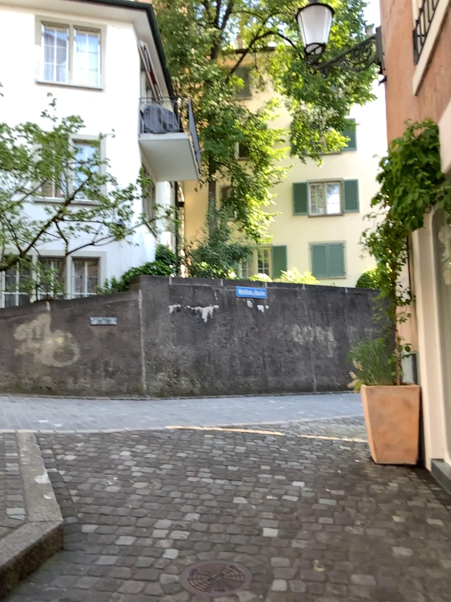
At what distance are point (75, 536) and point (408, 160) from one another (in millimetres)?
2955

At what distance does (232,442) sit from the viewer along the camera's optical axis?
436cm

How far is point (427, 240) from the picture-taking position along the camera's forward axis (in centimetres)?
375

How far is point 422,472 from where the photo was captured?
12.3 feet

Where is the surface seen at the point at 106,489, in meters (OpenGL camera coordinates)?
(-0.76, -1.19, -3.14)

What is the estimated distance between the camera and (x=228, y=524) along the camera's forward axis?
104 inches

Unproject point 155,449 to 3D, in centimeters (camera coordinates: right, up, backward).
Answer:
(-57, -120, -402)

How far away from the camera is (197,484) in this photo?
3.23 meters

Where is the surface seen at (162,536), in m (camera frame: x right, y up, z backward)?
(-0.32, -1.19, -2.50)

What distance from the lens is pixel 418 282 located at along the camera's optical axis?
3934mm

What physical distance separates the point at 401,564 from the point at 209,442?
232 centimetres

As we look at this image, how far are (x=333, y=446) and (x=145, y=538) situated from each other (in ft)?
7.66

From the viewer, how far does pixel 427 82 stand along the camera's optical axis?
3.25 metres

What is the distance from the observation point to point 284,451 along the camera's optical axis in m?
4.11

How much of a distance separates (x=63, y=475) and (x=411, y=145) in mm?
3172

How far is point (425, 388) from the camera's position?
3.84 meters

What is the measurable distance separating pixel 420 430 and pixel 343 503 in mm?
1391
